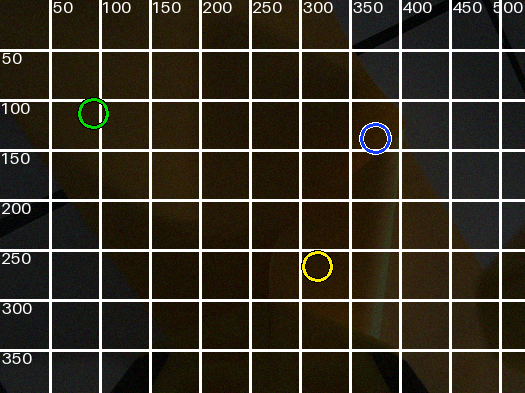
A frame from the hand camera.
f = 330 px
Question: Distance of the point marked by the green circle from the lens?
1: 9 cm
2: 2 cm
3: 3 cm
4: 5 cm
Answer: 1

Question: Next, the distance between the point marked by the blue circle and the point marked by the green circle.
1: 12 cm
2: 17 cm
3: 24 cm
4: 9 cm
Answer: 4

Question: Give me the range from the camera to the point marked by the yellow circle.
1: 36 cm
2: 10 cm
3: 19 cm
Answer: 2

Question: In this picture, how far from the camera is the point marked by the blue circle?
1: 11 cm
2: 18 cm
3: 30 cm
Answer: 1

